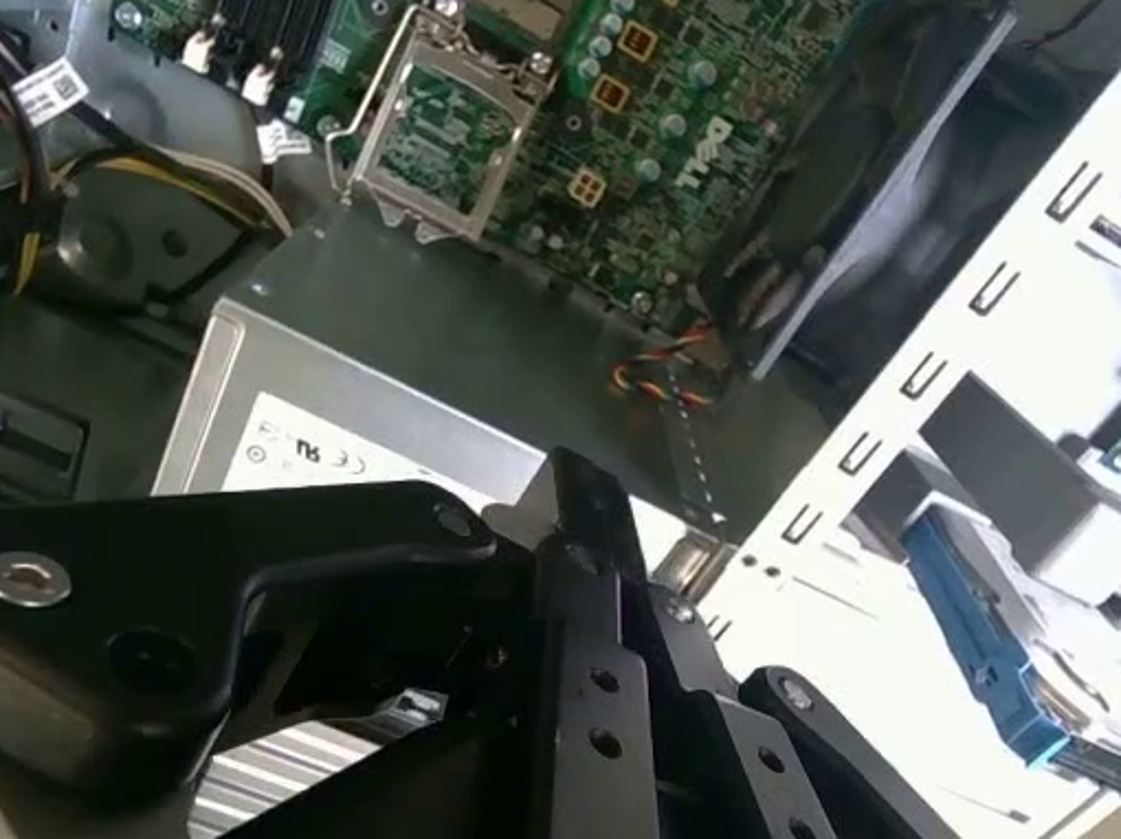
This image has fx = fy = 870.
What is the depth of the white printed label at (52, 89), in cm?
29.0
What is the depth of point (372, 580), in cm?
9.7
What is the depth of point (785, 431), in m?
0.231
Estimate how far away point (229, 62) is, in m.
0.289
